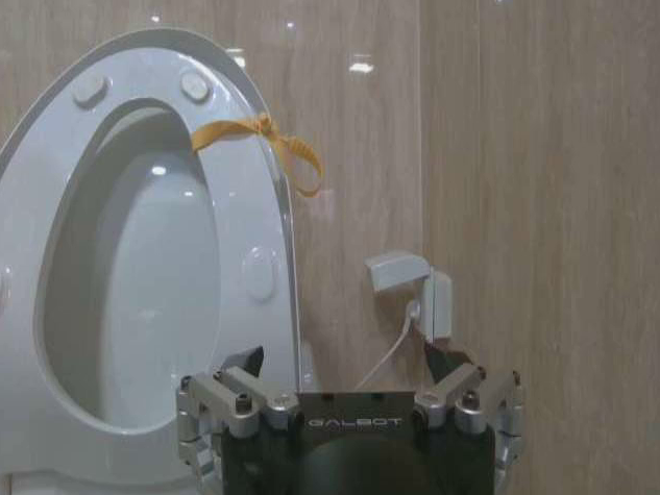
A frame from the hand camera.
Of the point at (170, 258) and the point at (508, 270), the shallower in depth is the point at (170, 258).
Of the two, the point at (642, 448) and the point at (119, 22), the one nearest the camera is the point at (642, 448).
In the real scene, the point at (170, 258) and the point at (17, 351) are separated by 16.3 centimetres, point to point.
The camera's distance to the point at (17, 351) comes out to 34.7 centimetres.
